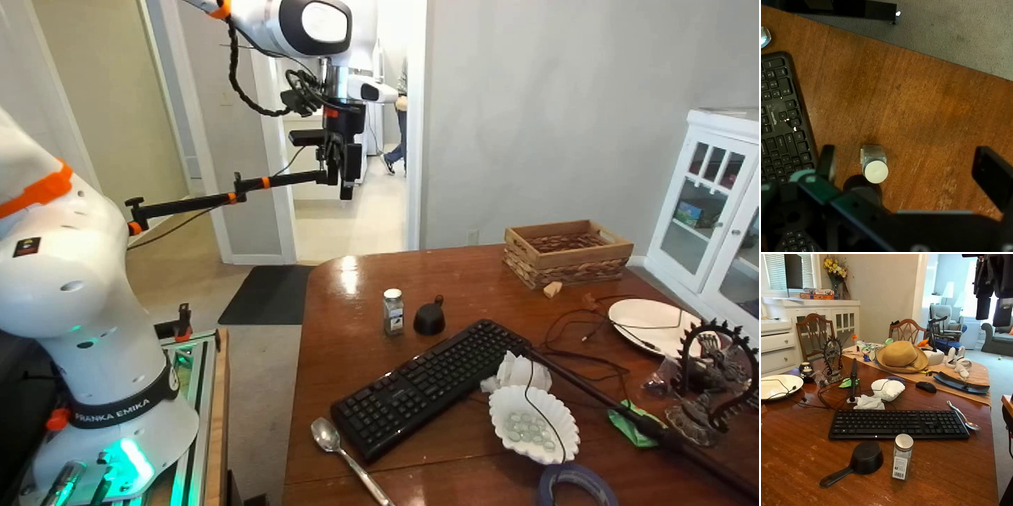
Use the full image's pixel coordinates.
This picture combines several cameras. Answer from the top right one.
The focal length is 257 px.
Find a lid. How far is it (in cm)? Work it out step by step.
Pixel: (876, 172)
Endpoints: (864, 171), (888, 171)
Apparent size = 888 − 864 = 24 px
Real size ≈ 4.3 cm
Distance = focal length × real size / apparent size = 257 × 4.3 / 24 = 46.0 cm
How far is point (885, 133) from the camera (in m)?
0.546
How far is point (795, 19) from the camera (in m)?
0.496
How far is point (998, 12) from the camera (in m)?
1.245
